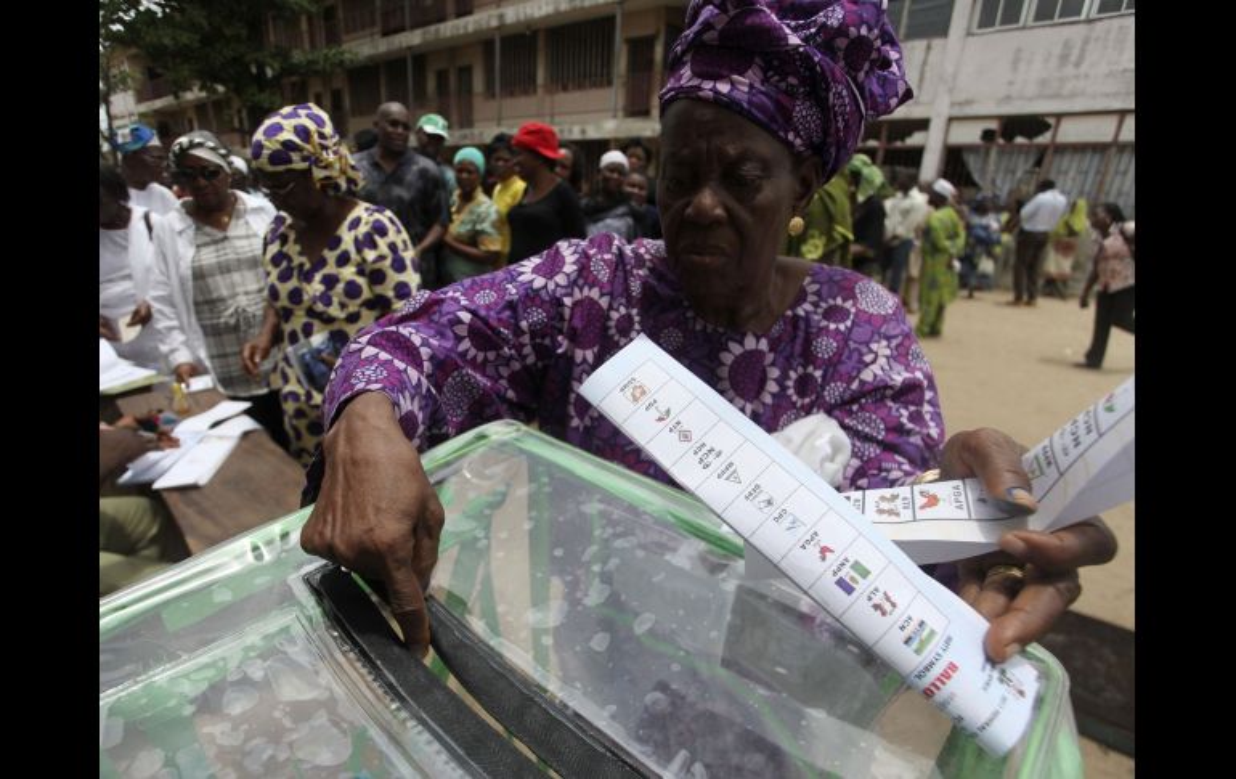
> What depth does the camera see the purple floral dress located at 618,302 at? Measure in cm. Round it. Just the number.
76
